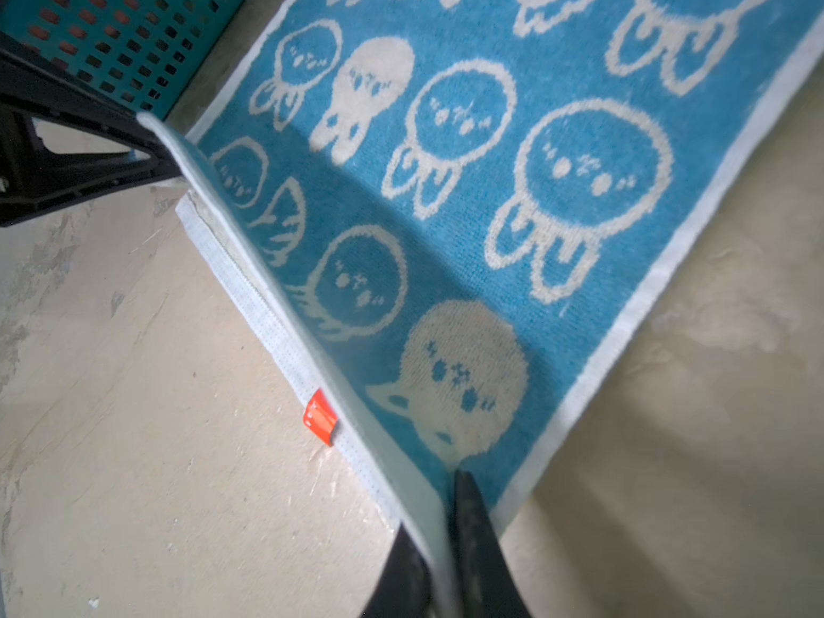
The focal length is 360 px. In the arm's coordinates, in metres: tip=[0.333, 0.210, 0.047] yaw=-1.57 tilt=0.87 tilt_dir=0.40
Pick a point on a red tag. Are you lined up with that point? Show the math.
Red tag: pixel (318, 417)
Going straight down, the gripper lands at: (441, 499)
Offset right in the image ~ -0.068 m
Offset up in the image ~ 0.020 m
Image right, in the arm's axes = (cos(yaw), sin(yaw)) = (cos(-1.57), sin(-1.57)) = (0.001, -1.000)
Image up, in the arm's axes = (-sin(yaw), cos(yaw)) = (1.000, 0.001)
Move = offset right * image right + offset up * image up = -0.068 * (0.001, -1.000) + 0.020 * (1.000, 0.001) = (0.020, 0.068) m
New position = tip + move = (0.333, 0.210) + (0.020, 0.068) = (0.353, 0.278) m
Length of the move = sqrt(0.020**2 + 0.068**2) = 0.071 m
Lined up (within 0.02 m)? 0.071 >= 0.02, so no
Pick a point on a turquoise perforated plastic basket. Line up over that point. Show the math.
Turquoise perforated plastic basket: pixel (130, 34)
Going straight down, the gripper lands at: (441, 499)
Offset right in the image ~ -0.210 m
Offset up in the image ~ 0.240 m
Image right, in the arm's axes = (cos(yaw), sin(yaw)) = (cos(-1.57), sin(-1.57)) = (0.001, -1.000)
Image up, in the arm's axes = (-sin(yaw), cos(yaw)) = (1.000, 0.001)
Move = offset right * image right + offset up * image up = -0.210 * (0.001, -1.000) + 0.240 * (1.000, 0.001) = (0.240, 0.210) m
New position = tip + move = (0.333, 0.210) + (0.240, 0.210) = (0.573, 0.420) m
Length of the move = sqrt(0.240**2 + 0.210**2) = 0.319 m
Lined up to begin with (within 0.02 m)? 0.319 >= 0.02, so no
